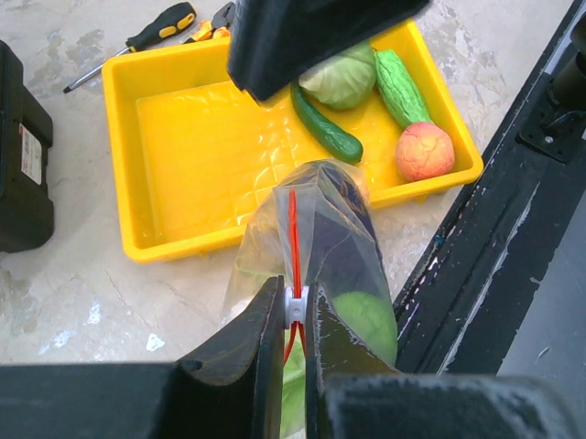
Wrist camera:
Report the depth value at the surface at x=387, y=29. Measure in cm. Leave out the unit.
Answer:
16.1
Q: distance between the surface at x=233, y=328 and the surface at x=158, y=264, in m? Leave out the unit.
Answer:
0.363
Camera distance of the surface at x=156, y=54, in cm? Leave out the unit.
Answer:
45.8
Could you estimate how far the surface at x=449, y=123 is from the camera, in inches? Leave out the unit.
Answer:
17.1
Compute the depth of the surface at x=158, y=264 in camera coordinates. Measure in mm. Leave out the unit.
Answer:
434
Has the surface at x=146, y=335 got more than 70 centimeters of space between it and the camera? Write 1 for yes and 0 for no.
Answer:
0
